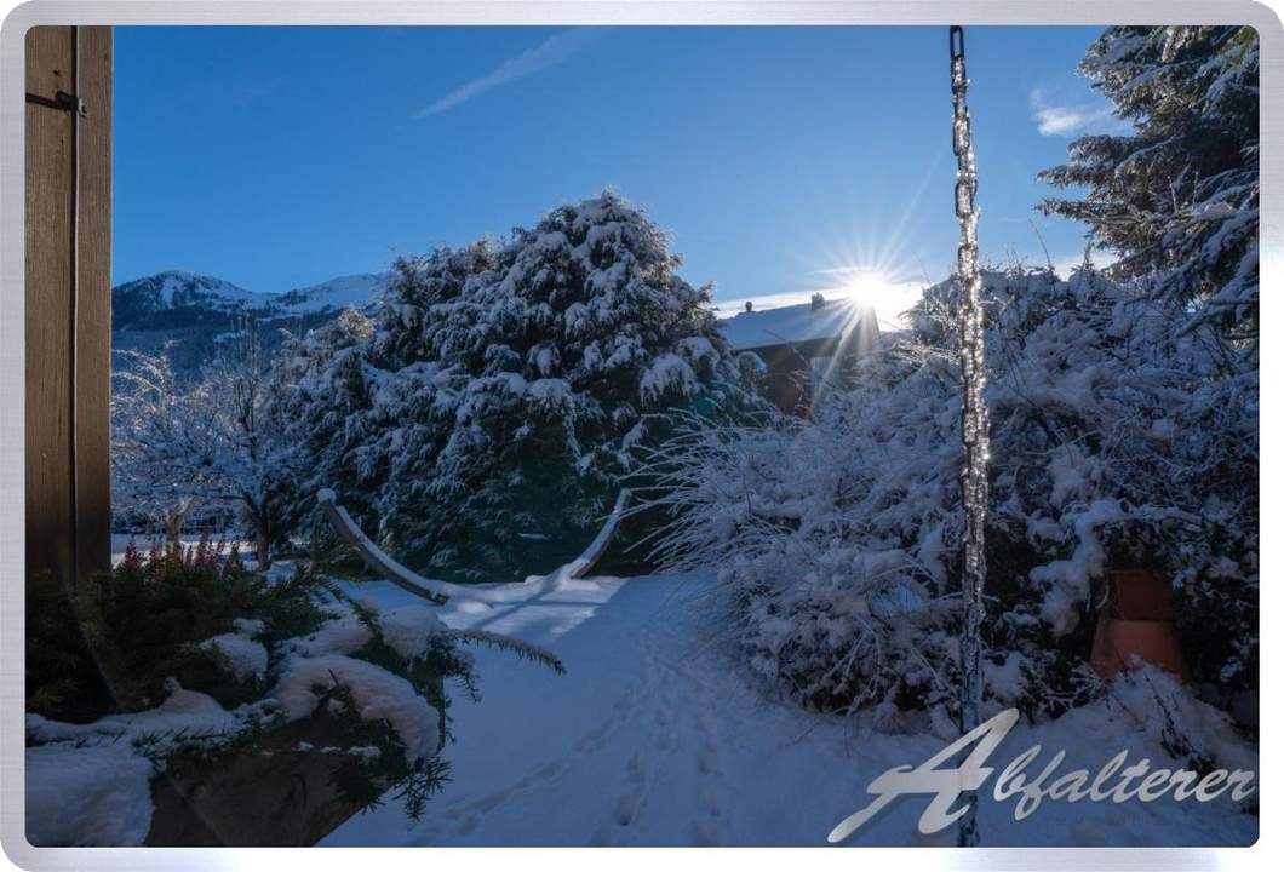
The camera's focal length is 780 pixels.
Q1. How much distance lies between the ice-covered chain at <969, 412> and the wooden post at <68, 297>, point to point?
1: 2.1 m
2: 1.4 m
A1. 1: 2.1 m

Q2. width of the wooden post at <68, 297> in metres? Roughly is fine.
A2. 0.2 m.

Q3. Check whether the width of the ice-covered chain at <969, 412> is under 0.023 m.
1: No
2: Yes
A3. 1: No

Q4. The wooden post at <68, 297> is how far from the camera?
1: 3.9 m
2: 8.2 m
3: 1.8 m
A4. 3: 1.8 m

